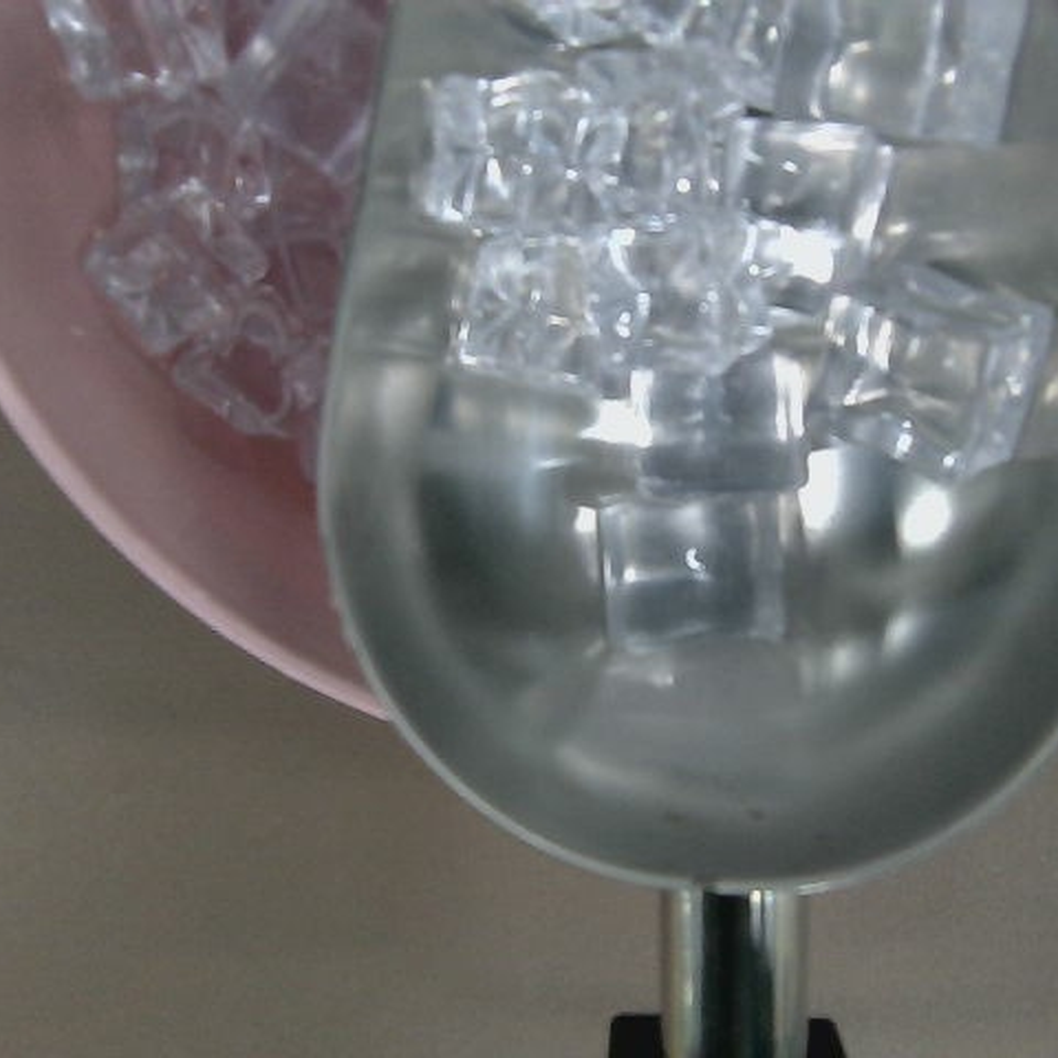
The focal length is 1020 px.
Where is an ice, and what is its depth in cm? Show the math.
Pixel: (935, 362)
Opposite edges: (832, 341), (1030, 404)
Size in the image = √((1030 - 832)² + (404 - 341)²) = 208 px
True size ≈ 2.7 cm
Distance from the camera = focal length × true size / size in the image = 1020 × 2.7 / 208 = 13.2 cm
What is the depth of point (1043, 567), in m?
0.130
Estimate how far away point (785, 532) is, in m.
0.136
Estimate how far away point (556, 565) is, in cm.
13.6
